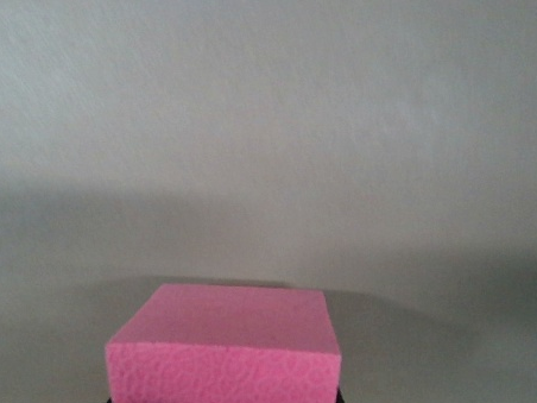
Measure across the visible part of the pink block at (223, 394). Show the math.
Actual size ≈ 5.8 cm
Endpoints: (111, 394), (335, 394)
Size in pixels = 335 − 111 = 224 px
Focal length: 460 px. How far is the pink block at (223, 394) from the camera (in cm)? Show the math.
Depth = focal length × actual size ÷ size in pixels = 460 × 5.8 ÷ 224 = 11.9 cm
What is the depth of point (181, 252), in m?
0.20
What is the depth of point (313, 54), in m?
0.19
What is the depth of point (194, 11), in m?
0.18
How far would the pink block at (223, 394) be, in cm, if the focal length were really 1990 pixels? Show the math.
Depth = focal length × actual size ÷ size in pixels = 1990 × 5.8 ÷ 224 = 51.5 cm
